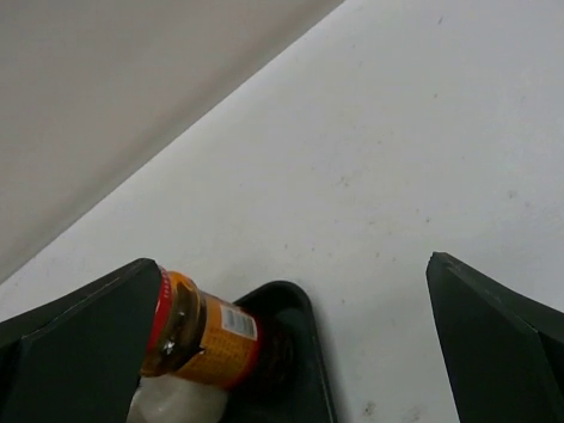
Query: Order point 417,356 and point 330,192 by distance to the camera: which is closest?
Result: point 417,356
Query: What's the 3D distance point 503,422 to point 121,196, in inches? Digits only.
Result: 25.0
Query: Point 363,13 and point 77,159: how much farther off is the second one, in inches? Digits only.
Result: 6.7
